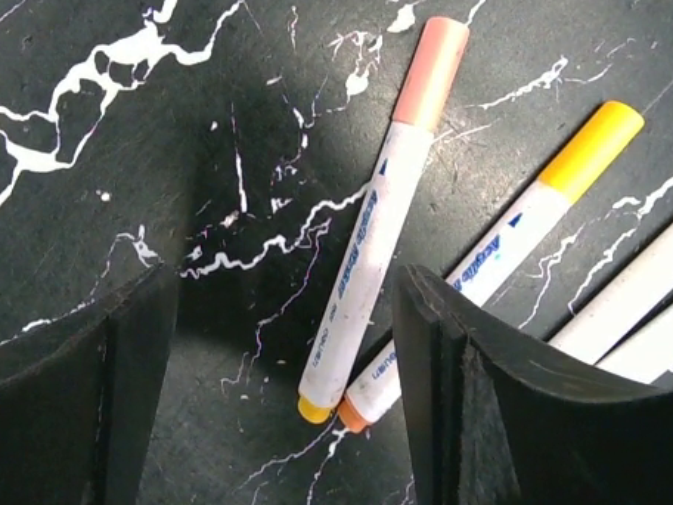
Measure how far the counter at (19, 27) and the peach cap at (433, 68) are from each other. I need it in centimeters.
About 11.8 centimeters, straight-line.

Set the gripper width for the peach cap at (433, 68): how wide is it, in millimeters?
My estimate is 13 millimeters.

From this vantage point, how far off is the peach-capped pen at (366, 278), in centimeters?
16.7 centimeters, roughly.

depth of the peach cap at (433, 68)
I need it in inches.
Maybe 6.2 inches.

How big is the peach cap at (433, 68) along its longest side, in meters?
0.030 meters or so.

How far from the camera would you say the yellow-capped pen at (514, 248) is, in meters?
Approximately 0.165 meters.

